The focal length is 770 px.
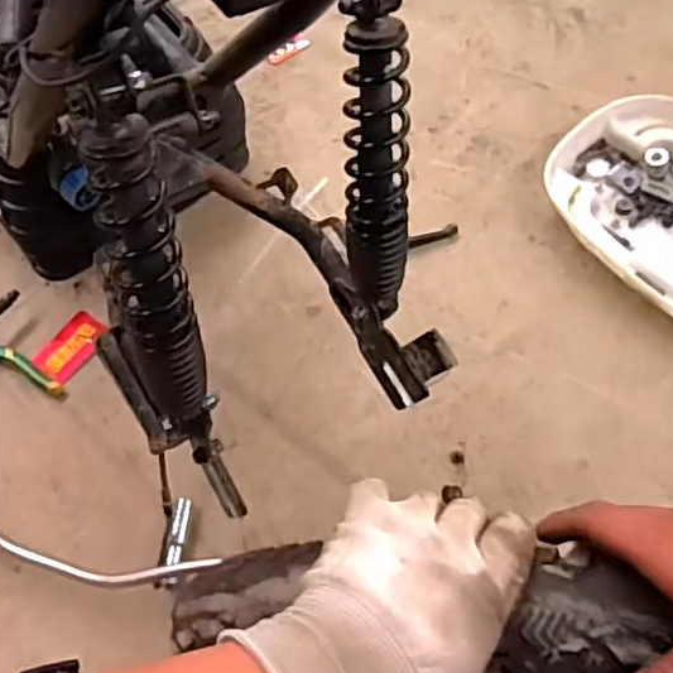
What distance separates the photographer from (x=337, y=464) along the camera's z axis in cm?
82.6

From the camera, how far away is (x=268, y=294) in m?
0.923

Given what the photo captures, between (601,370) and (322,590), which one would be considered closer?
(322,590)

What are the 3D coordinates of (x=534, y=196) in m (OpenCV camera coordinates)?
(0.253, -0.185, 1.008)

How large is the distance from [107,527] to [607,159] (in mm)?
772

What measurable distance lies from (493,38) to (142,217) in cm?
87.8

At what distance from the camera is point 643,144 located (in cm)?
103.3

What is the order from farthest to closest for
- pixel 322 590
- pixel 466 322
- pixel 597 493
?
pixel 466 322 → pixel 597 493 → pixel 322 590

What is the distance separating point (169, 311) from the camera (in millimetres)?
514

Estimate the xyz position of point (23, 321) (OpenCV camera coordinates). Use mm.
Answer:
(-387, -20, 912)

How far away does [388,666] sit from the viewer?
0.327 metres

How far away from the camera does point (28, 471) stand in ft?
2.727

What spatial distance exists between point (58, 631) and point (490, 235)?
66.2 centimetres

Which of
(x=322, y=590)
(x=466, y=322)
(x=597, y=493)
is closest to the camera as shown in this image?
(x=322, y=590)

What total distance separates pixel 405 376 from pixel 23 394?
458 mm

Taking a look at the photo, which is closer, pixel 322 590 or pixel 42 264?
pixel 322 590

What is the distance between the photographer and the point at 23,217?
2.783 ft

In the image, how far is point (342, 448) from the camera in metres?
0.833

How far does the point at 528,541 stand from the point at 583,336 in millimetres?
585

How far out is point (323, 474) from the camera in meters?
0.825

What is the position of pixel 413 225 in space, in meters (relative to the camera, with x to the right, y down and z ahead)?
(0.097, -0.147, 0.994)

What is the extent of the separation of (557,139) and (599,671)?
81.0cm
